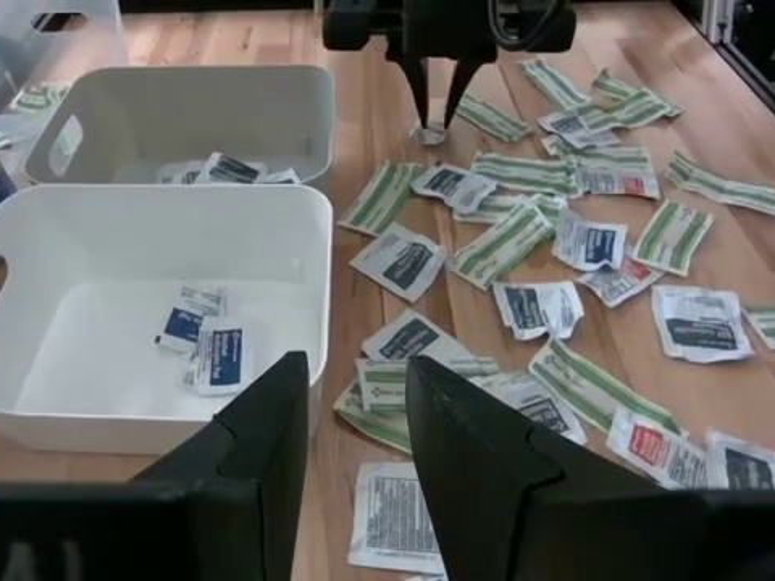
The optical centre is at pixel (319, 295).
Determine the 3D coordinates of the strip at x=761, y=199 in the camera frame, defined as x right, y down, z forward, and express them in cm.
(33.5, -7.3, 39.1)
